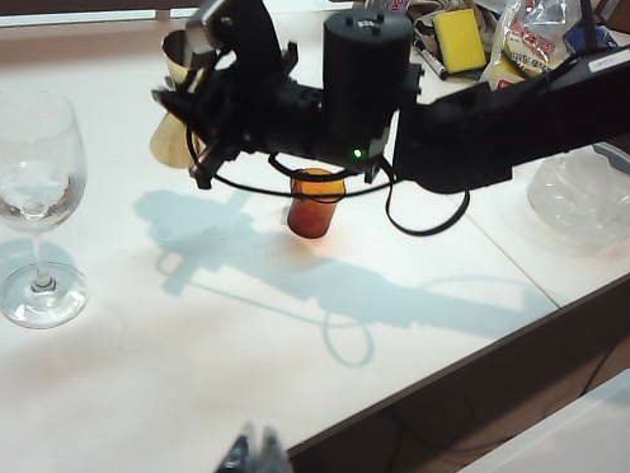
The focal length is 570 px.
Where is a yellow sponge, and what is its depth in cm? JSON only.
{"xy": [457, 33], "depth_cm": 101.6}
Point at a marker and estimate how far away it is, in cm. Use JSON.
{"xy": [437, 66], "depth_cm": 103.0}
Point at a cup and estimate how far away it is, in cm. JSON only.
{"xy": [310, 212], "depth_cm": 63.9}
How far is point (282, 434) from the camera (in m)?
0.492
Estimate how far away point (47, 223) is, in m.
0.444
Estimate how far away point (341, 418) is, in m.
0.514
